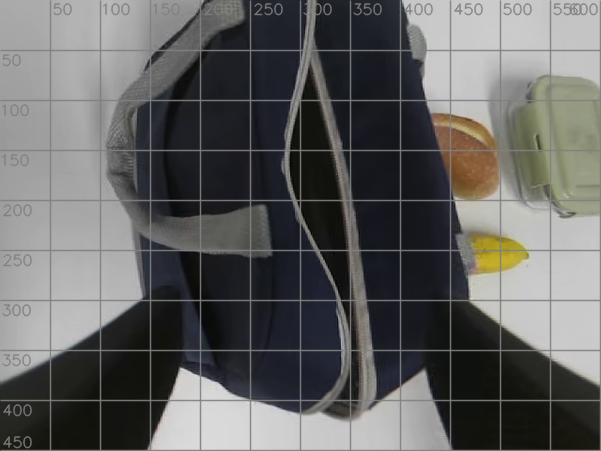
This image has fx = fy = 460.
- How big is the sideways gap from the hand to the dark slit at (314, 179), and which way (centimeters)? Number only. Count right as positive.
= 0.3
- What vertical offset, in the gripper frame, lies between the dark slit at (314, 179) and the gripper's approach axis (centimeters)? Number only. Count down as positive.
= -2.3
